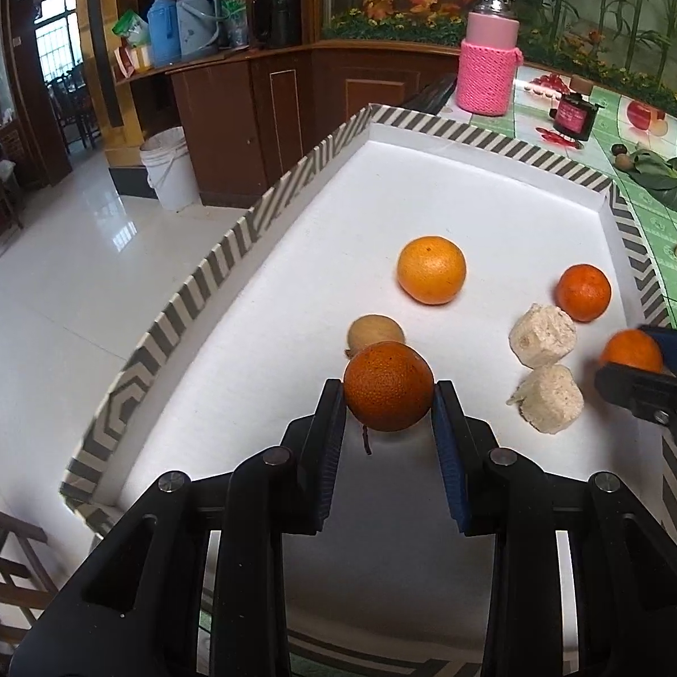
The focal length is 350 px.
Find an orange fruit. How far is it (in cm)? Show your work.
Pixel: (430, 263)
Endpoints: (397, 270), (466, 270)
Size in pixels = 466 - 397 = 69 px
True size ≈ 3.3 cm
Distance from the camera = focal length · true size / size in pixels = 350 · 3.3 / 69 = 16.7 cm
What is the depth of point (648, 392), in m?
0.103
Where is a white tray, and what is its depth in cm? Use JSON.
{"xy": [389, 578], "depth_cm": 9.7}
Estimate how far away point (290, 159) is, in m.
1.372
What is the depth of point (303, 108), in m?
1.226
